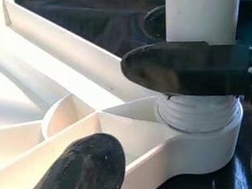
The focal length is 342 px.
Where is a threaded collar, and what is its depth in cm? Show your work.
Position in the image: (198, 111)
Endpoints: (155, 114), (233, 115)
Apparent span = √((233 − 155)² + (115 − 114)²) = 78 px
Real span ≈ 4.3 cm
Distance from the camera = focal length × real span / apparent span = 342 × 4.3 / 78 = 18.9 cm
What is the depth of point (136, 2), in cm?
36.7
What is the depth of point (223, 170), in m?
0.201
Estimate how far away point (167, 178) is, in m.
0.196
